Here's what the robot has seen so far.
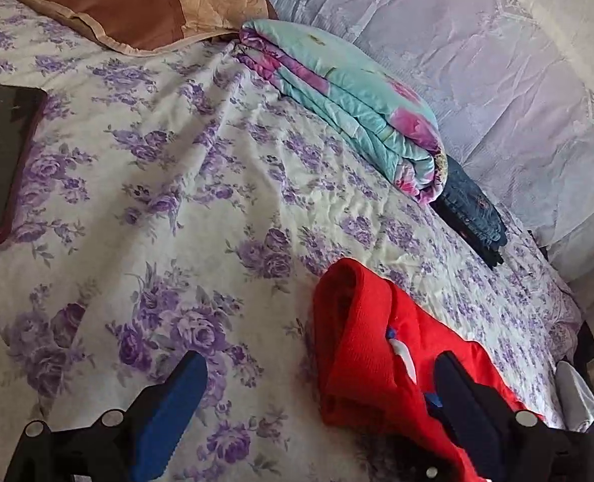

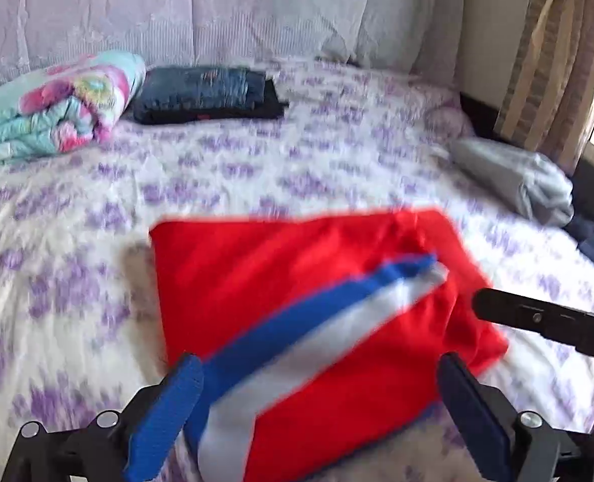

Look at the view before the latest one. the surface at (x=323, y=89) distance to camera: 47.5 centimetres.
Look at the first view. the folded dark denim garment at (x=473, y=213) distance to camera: 63.9 centimetres.
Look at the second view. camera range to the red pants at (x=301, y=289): 17.9 centimetres.
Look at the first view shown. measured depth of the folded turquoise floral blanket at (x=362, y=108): 47.7 centimetres.
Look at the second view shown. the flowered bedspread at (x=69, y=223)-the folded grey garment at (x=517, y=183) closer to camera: The flowered bedspread.
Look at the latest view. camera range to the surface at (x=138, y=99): 52.3 centimetres.
